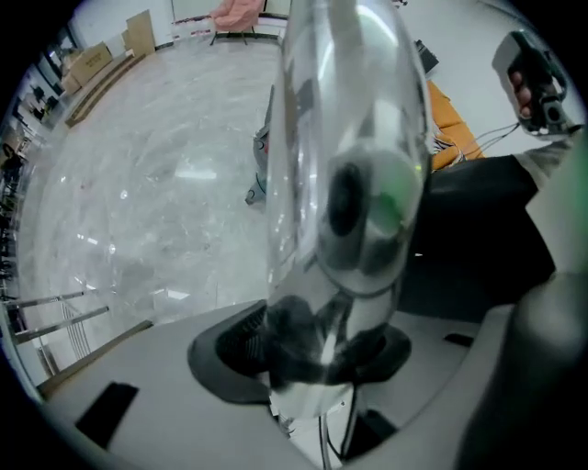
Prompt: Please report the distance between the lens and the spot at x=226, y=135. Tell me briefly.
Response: Depth: 0.751 meters.

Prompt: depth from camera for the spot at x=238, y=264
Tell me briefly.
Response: 0.693 meters, roughly.

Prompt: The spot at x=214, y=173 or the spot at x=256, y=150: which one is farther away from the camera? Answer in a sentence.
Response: The spot at x=214, y=173 is the more distant one.

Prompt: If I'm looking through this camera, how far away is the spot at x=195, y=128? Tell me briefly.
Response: Around 0.700 meters.

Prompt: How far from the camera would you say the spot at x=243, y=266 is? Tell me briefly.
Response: Around 0.699 meters.

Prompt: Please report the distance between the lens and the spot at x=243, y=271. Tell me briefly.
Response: About 0.696 meters.

